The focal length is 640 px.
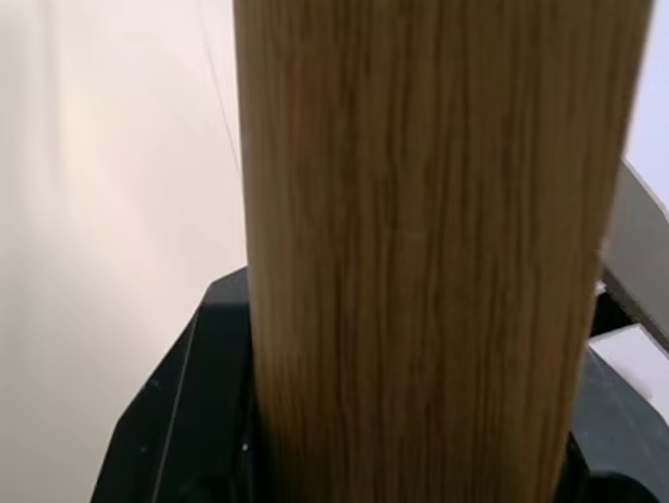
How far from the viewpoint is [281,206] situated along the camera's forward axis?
0.182 feet

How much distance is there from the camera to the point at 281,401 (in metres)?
0.06

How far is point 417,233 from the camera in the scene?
0.179 feet

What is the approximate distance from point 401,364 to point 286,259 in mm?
13

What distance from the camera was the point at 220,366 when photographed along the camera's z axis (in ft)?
0.22

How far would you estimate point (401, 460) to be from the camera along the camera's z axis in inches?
2.32

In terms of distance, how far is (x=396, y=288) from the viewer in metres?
0.06

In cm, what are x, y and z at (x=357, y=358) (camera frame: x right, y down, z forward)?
(0.2, 0.9, 5.6)

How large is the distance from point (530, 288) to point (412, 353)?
12mm

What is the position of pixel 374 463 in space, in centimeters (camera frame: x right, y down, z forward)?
(0.4, 1.9, 5.9)

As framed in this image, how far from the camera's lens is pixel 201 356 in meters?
0.07

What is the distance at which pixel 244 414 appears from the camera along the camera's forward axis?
6.5 centimetres

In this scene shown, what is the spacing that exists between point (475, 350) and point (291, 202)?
0.02 metres

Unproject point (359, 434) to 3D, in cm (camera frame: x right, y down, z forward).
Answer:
(0.2, 1.6, 5.8)

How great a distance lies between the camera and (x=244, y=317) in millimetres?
72
